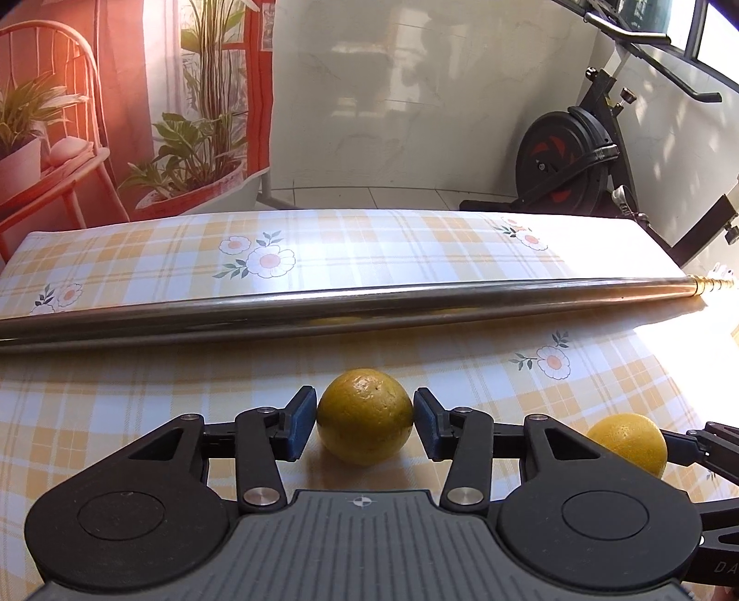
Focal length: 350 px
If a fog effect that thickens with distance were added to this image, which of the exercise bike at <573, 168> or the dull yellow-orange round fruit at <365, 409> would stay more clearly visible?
the dull yellow-orange round fruit
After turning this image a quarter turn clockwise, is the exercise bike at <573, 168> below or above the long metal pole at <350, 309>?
below
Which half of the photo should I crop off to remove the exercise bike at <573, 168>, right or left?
right
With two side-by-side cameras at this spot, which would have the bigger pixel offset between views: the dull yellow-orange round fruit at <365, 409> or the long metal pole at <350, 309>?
the dull yellow-orange round fruit
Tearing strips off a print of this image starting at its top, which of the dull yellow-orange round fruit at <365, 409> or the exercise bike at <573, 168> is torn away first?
the exercise bike
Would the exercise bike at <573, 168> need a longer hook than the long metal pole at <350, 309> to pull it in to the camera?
yes
